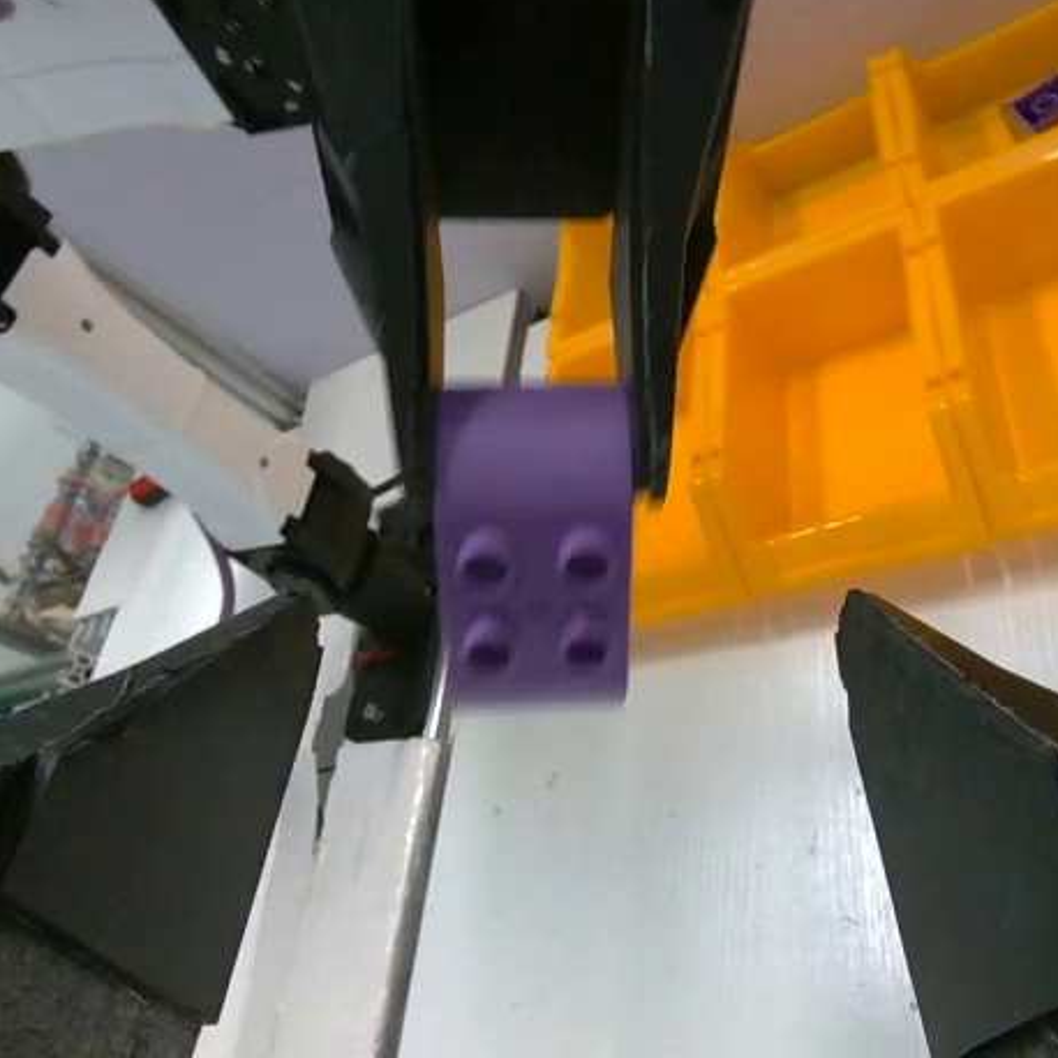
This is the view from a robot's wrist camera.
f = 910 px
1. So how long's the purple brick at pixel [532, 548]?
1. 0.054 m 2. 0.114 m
1
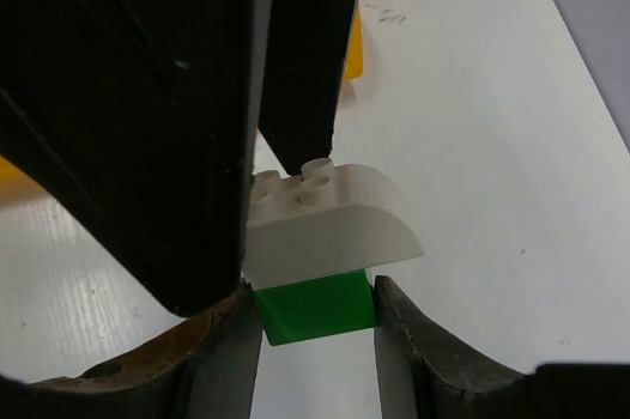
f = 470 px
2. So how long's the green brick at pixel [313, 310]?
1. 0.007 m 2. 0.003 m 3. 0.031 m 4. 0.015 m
3
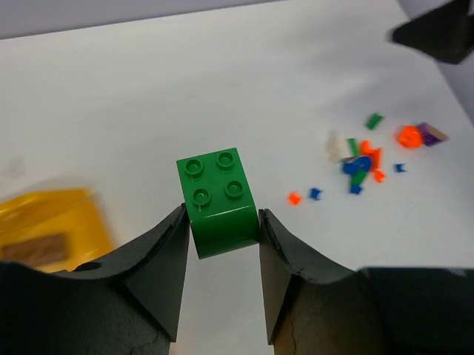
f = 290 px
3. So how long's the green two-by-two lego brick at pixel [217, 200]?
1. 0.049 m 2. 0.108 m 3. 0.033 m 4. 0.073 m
1
